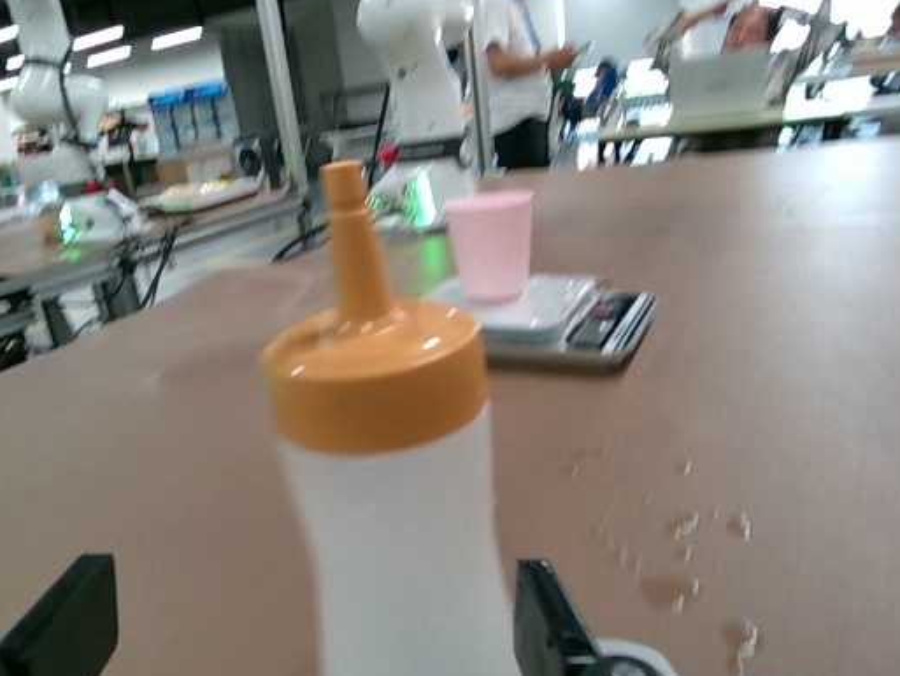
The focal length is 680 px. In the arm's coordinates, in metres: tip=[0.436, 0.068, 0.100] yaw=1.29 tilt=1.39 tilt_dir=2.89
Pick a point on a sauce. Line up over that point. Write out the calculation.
Sauce: at (390, 515)
Going straight down, the gripper lands at: (321, 571)
Gap right in the image ≈ 0.019 m
Gap up in the image ≈ -0.004 m
Image right, in the arm's axes = (cos(yaw), sin(yaw)) = (cos(1.29), sin(1.29)) = (0.277, 0.961)
Image up, in the arm's axes = (-sin(yaw), cos(yaw)) = (-0.961, 0.277)
Move = gap right × image right + gap up × image up = 0.019 × (0.277, 0.961) + (-0.004) × (-0.961, 0.277) = (0.009, 0.017) m
New position = tip + move = (0.436, 0.068) + (0.009, 0.017) = (0.445, 0.085) m
Distance to move = √(0.009² + 0.017²) = 0.019 m
Lined up already (within 0.02 m)? 0.019 < 0.02, so yes
